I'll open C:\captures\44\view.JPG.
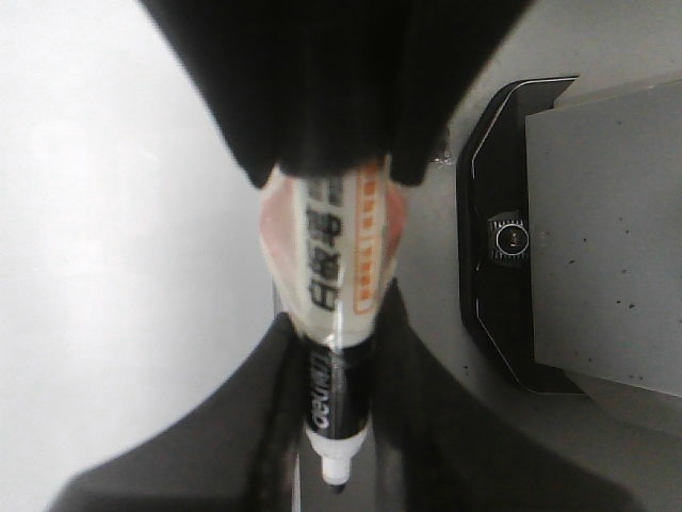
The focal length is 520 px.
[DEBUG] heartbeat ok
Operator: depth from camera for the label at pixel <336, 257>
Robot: About 90 millimetres.
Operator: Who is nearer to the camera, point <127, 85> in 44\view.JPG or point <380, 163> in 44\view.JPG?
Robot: Point <380, 163> in 44\view.JPG.
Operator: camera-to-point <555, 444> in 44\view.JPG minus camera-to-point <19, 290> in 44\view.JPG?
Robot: About 640 millimetres.
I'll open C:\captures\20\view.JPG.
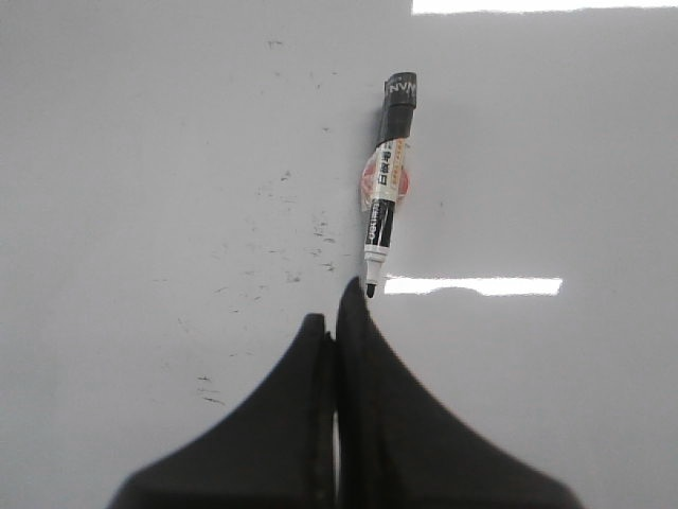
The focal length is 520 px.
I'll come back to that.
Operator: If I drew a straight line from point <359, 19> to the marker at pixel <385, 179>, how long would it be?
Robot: About 120 millimetres.
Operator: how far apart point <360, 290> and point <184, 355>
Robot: About 115 millimetres.
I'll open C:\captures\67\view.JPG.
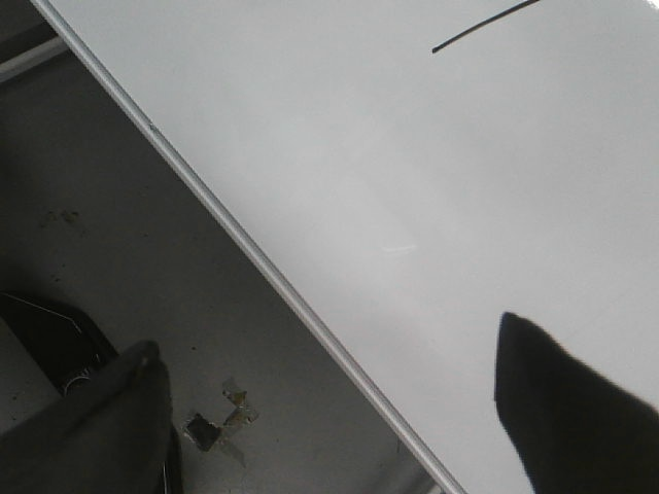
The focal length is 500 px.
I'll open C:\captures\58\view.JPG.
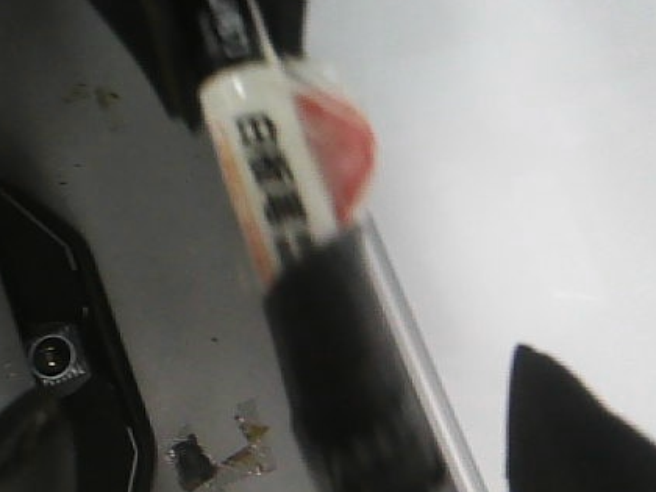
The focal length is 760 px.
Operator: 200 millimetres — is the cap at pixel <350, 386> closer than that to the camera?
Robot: Yep.
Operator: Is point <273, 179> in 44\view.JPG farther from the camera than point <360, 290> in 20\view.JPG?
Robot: Nope.
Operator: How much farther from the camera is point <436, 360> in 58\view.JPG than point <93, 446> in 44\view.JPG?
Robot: 154 millimetres.
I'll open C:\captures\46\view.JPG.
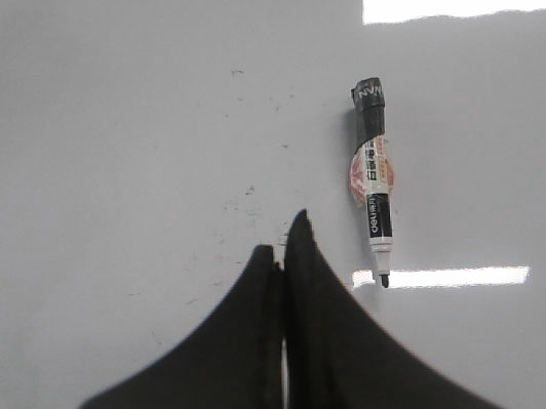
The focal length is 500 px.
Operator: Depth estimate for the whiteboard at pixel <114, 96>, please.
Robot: About 379 millimetres.
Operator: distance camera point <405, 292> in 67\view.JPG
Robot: About 382 millimetres.
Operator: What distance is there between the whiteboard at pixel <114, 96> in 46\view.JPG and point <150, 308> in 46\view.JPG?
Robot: About 157 millimetres.
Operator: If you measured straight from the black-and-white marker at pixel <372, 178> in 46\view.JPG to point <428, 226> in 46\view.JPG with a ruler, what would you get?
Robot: About 53 millimetres.
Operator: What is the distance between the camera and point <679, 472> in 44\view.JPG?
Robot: About 828 millimetres.
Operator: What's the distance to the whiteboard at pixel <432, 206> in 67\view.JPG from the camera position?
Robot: About 348 millimetres.
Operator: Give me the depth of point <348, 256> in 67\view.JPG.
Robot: About 397 millimetres.
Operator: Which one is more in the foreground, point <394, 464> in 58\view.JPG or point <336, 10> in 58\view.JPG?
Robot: Point <394, 464> in 58\view.JPG.
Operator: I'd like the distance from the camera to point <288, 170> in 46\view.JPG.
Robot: About 356 millimetres.
